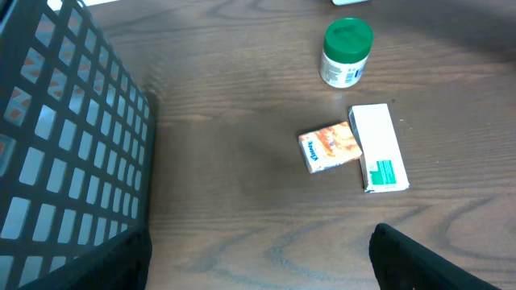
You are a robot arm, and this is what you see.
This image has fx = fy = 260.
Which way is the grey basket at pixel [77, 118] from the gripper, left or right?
Left.

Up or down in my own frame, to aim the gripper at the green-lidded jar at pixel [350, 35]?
Up.

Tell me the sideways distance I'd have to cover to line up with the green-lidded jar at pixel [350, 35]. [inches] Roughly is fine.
Right 5 in.

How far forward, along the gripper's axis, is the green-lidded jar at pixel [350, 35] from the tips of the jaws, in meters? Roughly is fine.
0.32 m.

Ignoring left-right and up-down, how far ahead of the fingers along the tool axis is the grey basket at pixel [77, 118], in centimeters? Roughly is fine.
15 cm.

